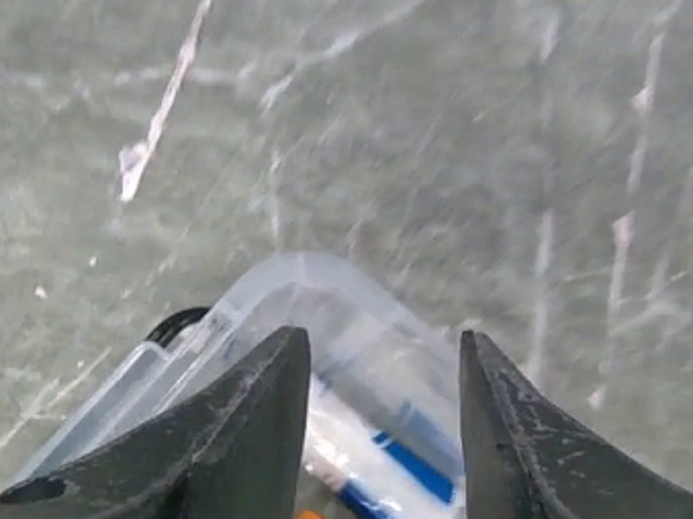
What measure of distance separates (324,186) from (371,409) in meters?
0.104

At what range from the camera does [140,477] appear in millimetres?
83

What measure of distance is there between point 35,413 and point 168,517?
0.889 feet

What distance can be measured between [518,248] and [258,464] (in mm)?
282

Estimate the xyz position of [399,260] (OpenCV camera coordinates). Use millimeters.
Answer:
(24, 0, 359)

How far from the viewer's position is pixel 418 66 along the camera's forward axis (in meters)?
0.384

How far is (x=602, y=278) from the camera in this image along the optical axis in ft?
1.226

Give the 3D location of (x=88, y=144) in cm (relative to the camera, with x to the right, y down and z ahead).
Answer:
(-10.8, -4.9, 34.8)

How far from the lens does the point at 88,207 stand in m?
0.342

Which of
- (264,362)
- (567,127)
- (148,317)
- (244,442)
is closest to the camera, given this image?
(244,442)

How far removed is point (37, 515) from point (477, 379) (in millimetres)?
65

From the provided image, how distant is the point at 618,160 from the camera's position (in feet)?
1.282

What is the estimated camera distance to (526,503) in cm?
7.4

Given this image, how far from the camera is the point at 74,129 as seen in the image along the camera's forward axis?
0.348 metres

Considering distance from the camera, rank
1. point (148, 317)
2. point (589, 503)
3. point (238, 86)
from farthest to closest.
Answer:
point (238, 86)
point (148, 317)
point (589, 503)

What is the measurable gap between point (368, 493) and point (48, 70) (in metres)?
0.223

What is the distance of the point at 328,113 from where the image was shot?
0.370 m

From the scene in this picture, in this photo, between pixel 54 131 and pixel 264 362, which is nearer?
pixel 264 362

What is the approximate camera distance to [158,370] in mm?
215

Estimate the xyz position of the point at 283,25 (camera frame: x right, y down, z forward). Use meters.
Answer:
(-0.029, -0.109, 0.377)

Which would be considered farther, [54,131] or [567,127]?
[567,127]

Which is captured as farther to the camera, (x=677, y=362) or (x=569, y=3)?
(x=569, y=3)

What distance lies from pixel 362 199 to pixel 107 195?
0.109 metres
